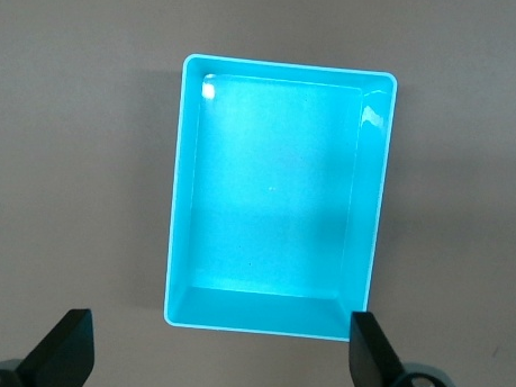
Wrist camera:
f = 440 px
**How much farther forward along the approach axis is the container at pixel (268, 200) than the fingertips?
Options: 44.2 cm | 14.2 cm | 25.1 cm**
44.2 cm

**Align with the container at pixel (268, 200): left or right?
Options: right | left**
right

